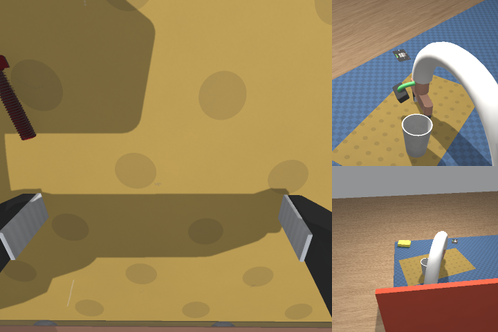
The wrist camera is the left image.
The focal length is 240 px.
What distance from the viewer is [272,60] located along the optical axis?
0.239 ft

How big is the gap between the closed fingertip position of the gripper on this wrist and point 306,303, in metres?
0.111

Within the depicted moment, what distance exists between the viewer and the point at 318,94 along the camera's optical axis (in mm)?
77

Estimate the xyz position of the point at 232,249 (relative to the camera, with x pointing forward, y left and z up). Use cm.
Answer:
(11.4, -3.3, -4.1)

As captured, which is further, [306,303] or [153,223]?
[306,303]

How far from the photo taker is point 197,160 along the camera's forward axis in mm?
92

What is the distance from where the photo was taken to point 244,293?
0.130 meters

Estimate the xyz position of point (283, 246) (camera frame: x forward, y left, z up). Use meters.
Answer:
(0.111, -0.058, -0.040)

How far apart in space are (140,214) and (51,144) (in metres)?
0.045

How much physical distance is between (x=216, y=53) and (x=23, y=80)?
2.50 inches

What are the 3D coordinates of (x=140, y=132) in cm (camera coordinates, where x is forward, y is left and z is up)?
(8.8, 0.9, 1.2)

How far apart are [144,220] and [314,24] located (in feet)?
0.314

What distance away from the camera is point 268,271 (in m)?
0.120

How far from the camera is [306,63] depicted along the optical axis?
0.238 ft

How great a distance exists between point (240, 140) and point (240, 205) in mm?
31

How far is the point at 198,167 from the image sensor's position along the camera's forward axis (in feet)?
0.306

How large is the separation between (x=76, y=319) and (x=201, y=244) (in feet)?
0.315

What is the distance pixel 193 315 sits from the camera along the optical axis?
0.464 ft

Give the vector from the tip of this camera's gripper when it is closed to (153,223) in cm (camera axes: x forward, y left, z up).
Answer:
(1.2, 0.5, -1.0)

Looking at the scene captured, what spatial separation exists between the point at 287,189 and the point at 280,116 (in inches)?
1.28

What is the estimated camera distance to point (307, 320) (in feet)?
0.458
